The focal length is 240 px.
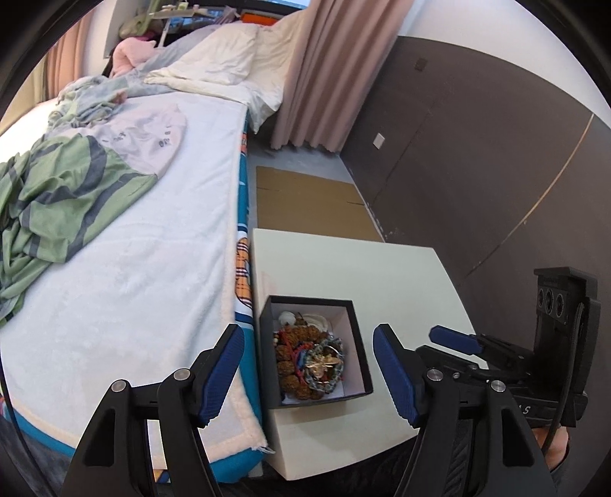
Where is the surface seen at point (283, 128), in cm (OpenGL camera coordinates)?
(-14.8, 86.6, -130.2)

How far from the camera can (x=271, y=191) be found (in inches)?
47.78

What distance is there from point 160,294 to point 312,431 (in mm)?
245

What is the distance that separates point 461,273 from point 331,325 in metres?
0.759

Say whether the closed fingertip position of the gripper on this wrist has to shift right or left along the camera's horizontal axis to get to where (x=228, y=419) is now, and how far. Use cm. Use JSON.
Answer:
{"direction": "left", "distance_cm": 8.2}

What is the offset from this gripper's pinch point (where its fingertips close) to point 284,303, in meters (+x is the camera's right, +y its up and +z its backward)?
(-0.024, -0.007, -0.128)

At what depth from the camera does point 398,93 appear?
3.588 feet

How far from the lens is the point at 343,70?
3.722 ft

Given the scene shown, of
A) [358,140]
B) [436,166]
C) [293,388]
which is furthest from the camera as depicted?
[358,140]

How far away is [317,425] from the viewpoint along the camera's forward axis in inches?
8.87

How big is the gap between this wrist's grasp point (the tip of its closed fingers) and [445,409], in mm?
88

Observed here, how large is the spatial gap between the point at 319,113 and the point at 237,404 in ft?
5.628

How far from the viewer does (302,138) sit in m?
1.515

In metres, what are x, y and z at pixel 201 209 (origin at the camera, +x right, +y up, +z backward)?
(-0.179, 0.096, -0.364)

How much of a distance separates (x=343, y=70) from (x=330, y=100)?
0.811 feet

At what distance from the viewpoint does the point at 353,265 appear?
407 mm

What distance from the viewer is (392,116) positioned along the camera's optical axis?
3.835 feet

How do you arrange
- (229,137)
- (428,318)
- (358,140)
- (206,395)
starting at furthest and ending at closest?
(358,140), (229,137), (428,318), (206,395)

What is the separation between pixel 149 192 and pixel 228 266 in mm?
225

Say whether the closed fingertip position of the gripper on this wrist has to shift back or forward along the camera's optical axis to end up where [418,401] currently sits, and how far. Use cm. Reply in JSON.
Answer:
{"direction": "back", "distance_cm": 6.6}

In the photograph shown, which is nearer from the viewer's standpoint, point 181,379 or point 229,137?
point 181,379

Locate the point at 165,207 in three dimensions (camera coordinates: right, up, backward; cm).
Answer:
(-23.9, 9.8, -33.9)

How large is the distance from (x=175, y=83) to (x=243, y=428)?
128.9cm

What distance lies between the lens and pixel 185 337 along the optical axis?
0.763 ft

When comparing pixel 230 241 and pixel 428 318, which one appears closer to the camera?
pixel 230 241

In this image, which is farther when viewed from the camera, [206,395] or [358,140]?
[358,140]

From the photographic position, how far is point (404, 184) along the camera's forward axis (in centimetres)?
112.1
